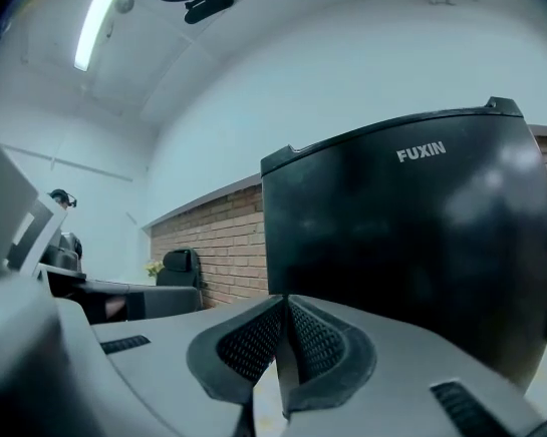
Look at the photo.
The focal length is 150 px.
How far does the spot at pixel (155, 213) lie from the point of view of this shot in mm? A rough figure will do. Digits only.
1515

How much more remote from the camera is the spot at pixel (222, 94) than the spot at pixel (280, 250) in mm? A rough figure will do. Digits only.
871

At what distance from the camera does the spot at pixel (304, 306) appear in mm? A rough figure will do. Digits only.
89

Between the spot at pixel (274, 81) and the spot at pixel (182, 215), how far is it in mm? A rough figure will do. Digits only.
1322

I need to know if the spot at pixel (416, 223) is closer than 200 mm to the camera.
yes

Distance of the spot at pixel (304, 306) relative to the spot at pixel (155, 213) in mm? A rough figure will do. Digits only.
1977

how far is the spot at pixel (280, 250) from the spot at pixel (416, 223) in real life
In mm, please. A rough figure will do. Digits only.
159

